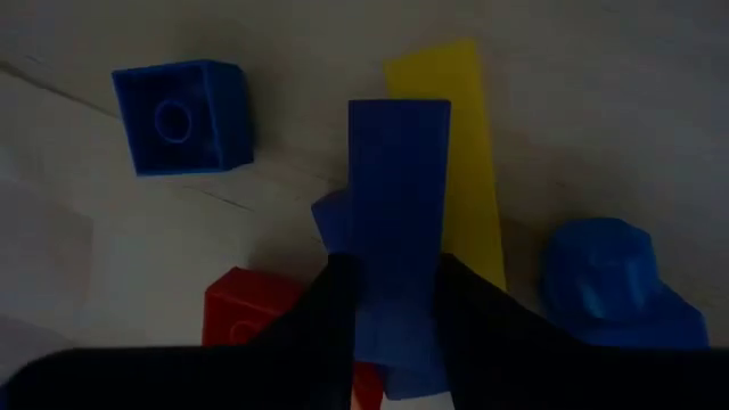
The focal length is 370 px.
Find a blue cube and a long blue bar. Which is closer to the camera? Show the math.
Blue cube: at (182, 115), depth ≈ 11.6 cm
Long blue bar: at (398, 216), depth ≈ 9.4 cm
Depths: 9.4 < 11.6
Closer: long blue bar
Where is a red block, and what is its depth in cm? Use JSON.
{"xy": [245, 308], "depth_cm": 12.1}
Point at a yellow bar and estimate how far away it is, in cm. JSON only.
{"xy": [469, 171], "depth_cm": 10.7}
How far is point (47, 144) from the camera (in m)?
0.147
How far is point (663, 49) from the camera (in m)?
0.098
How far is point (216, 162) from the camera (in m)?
0.116
